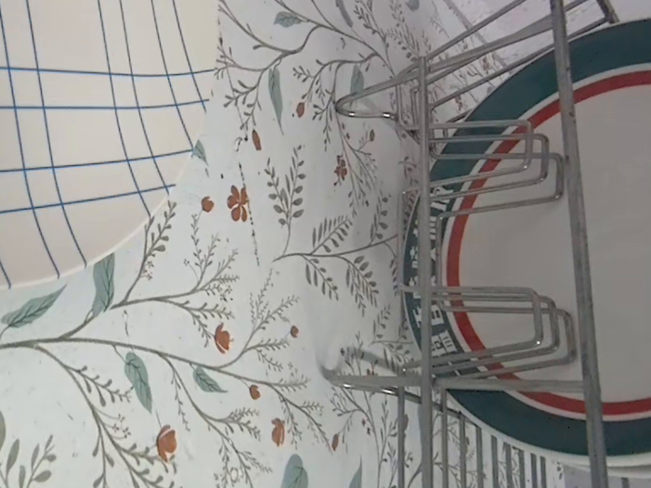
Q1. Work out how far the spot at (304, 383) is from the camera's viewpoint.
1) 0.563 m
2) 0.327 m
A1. 2) 0.327 m

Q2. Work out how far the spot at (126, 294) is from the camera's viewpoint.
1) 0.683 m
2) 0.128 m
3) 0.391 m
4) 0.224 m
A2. 4) 0.224 m

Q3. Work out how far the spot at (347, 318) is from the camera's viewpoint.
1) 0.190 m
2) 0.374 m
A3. 2) 0.374 m

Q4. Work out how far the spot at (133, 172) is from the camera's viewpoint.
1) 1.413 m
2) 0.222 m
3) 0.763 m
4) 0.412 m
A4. 2) 0.222 m

